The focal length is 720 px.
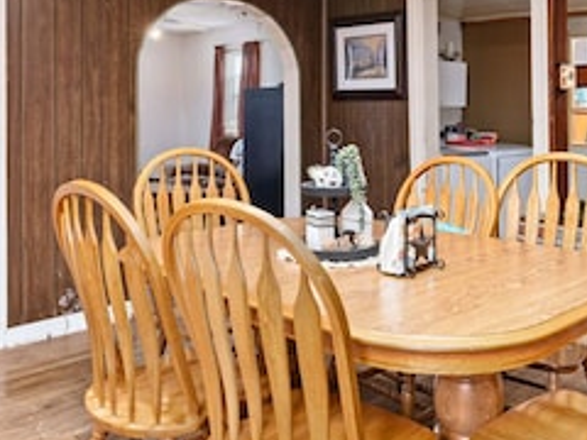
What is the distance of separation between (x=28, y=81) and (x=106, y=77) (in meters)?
0.44

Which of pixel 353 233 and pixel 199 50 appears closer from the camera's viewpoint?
pixel 353 233

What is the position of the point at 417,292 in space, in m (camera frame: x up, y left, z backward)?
(-0.18, -0.33, -1.86)

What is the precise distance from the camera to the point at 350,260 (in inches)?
87.2

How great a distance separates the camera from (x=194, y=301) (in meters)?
1.54

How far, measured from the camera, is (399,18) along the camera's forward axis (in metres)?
4.63

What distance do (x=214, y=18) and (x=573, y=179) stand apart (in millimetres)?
5815

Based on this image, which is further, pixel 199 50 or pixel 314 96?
pixel 199 50

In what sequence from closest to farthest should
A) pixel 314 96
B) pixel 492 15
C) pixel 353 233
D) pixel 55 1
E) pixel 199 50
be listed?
pixel 353 233
pixel 55 1
pixel 314 96
pixel 492 15
pixel 199 50

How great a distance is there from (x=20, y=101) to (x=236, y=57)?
15.1 feet

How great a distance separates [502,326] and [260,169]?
498cm

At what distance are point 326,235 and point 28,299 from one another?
2249 mm

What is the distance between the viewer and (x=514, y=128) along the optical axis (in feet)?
24.2

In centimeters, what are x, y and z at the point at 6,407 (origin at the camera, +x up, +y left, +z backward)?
(-75, 116, -318)

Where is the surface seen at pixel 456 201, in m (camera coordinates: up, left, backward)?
(0.09, -0.70, -2.99)

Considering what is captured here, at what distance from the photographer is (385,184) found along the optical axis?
194 inches

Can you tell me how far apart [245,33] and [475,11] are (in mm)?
2628

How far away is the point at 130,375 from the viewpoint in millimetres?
1898

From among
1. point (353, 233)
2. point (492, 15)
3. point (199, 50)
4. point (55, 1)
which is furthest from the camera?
point (199, 50)

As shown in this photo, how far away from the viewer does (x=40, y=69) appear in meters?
3.92

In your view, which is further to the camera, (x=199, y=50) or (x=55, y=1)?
(x=199, y=50)

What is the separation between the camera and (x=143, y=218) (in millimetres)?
2981

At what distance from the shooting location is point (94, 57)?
4103 mm
